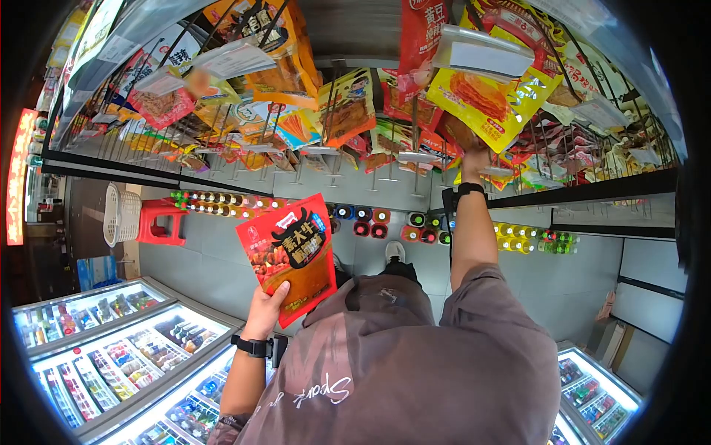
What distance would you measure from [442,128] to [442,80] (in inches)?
13.09

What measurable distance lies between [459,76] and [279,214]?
39.7cm

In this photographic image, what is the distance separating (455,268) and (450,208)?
18.0 cm

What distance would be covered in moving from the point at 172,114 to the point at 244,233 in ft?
1.46

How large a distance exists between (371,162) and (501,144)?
2.827ft

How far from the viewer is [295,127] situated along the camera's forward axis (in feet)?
1.92

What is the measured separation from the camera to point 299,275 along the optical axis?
434mm

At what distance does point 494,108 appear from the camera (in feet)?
0.95

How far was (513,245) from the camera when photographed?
43.95 inches

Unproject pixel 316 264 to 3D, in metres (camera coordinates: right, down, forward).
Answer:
(-0.064, 0.098, 0.462)

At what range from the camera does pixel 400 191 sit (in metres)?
1.23

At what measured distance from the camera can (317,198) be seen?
43.1 cm

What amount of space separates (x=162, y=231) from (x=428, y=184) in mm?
2304

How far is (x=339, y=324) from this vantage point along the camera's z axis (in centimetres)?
33.4

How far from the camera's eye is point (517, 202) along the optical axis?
0.41 m

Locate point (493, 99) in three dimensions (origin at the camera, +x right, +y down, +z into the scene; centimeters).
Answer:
(23.9, -19.2, 27.7)

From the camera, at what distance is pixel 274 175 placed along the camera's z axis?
50.74 inches

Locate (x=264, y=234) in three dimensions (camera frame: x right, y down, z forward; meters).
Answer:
(-0.146, 0.030, 0.383)
